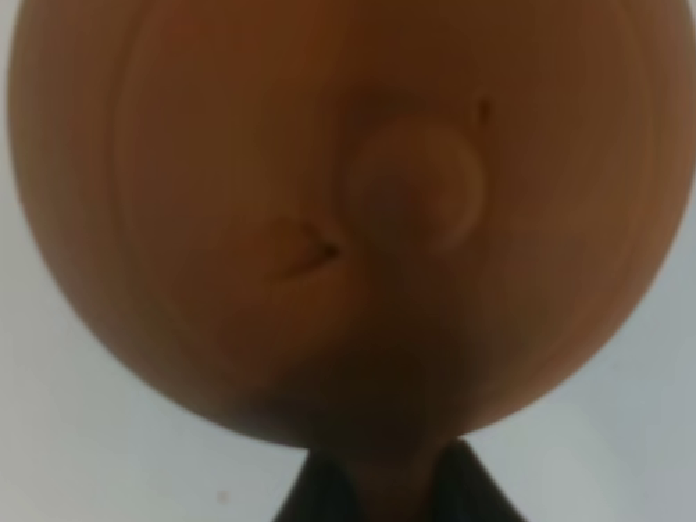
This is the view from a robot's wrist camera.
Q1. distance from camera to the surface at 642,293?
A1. approx. 25.1 cm

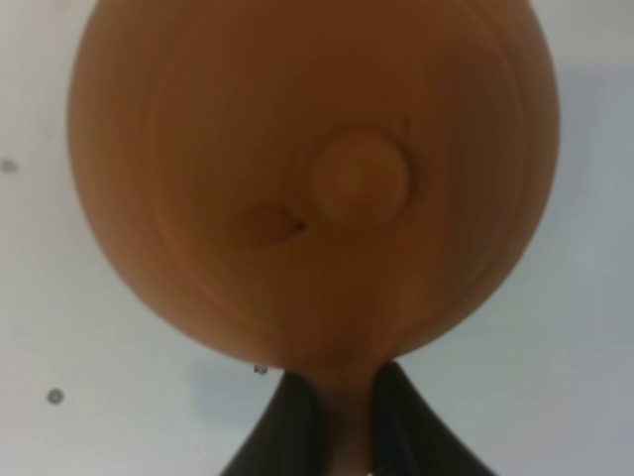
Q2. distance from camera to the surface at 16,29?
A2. approx. 14.6 cm

